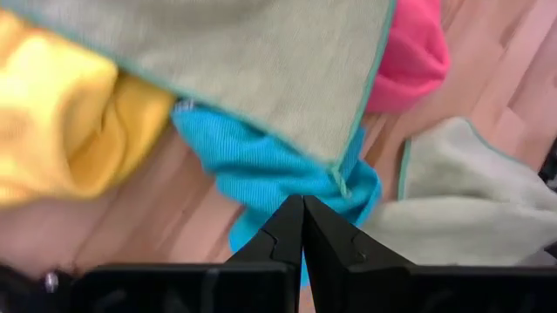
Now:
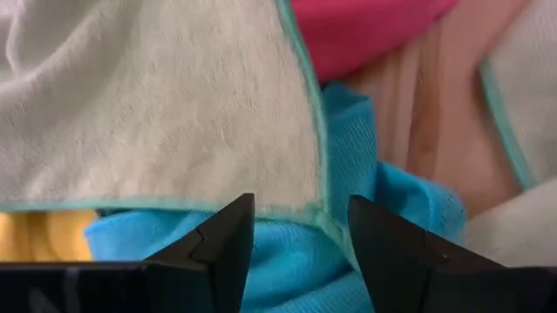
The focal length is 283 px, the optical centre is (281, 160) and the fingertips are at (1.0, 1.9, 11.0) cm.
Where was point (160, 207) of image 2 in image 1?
[250, 123]
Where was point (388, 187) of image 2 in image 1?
[358, 174]
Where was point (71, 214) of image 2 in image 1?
[150, 90]
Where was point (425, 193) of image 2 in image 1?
[376, 181]
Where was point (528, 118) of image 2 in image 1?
[414, 173]
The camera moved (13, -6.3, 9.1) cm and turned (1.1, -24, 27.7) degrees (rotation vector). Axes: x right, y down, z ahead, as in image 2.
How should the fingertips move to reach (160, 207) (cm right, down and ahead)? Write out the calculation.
Match in image 1: (250, 123)
Lens distortion: small
Without the rotation = (250, 123) rotated by (-1.1, 24, -27.7) degrees = (353, 118)
Parallax in x = 353 - 160 = 193 px
Pixels from centre = 353 - 281 = 72 px
Depth = (focal length * move right - pixels from centre * move ahead) / parallax = (283 * 13 - 72 * 9.1) / 193 = (3679 - 655.2) / 193 = 3023.8 / 193 = 15.7 cm
Right of the camera = (x - centre x) * depth / focal length = (160 - 281) * 15.7 / 283 = -6.7 cm
Down from the camera = (y - centre y) * depth / focal length = (207 - 160) * 15.7 / 283 = 2.6 cm
Offset = (right, down, depth) - fingertips = (-6.7, 2.6, 15.7) - (1.0, 1.9, 11.0) = (-7.7, 0.7, 4.7) cm
Would the fingertips close on that exact spot? no
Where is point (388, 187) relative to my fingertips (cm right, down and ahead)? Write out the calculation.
Match in image 1: (358, 174)
Lens distortion: small
Without the rotation = (358, 174) rotated by (-1.1, 24, -27.7) degrees = (505, 104)
Parallax in x = 505 - 388 = 117 px
Pixels from centre = 505 - 281 = 224 px
Depth = (focal length * move right - pixels from centre * move ahead) / parallax = (283 * 13 - 224 * 9.1) / 117 = (3679 - 2038.4) / 117 = 1640.6 / 117 = 14.0 cm
Right of the camera = (x - centre x) * depth / focal length = (388 - 281) * 14.0 / 283 = 5.3 cm
Down from the camera = (y - centre y) * depth / focal length = (187 - 160) * 14.0 / 283 = 1.3 cm
Offset = (right, down, depth) - fingertips = (5.3, 1.3, 14.0) - (1.0, 1.9, 11.0) = (4.3, -0.6, 3.0) cm
Would the fingertips close on that exact spot? no
